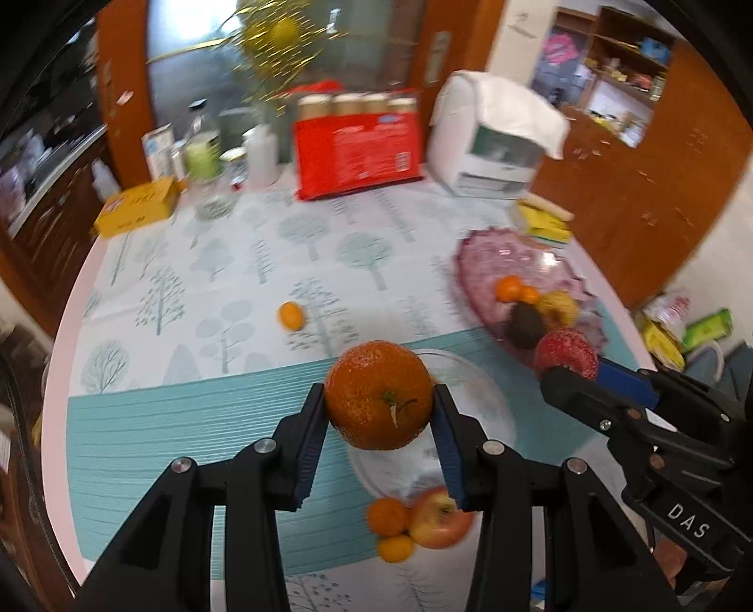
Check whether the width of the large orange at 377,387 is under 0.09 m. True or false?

True

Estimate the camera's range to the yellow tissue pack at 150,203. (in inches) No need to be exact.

It's roughly 16 in from the lens.

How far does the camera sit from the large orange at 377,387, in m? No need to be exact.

It's roughly 0.10 m from the lens.

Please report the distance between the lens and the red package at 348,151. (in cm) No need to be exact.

It's 47 cm away.

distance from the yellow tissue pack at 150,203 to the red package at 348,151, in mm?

Close to 396 mm.

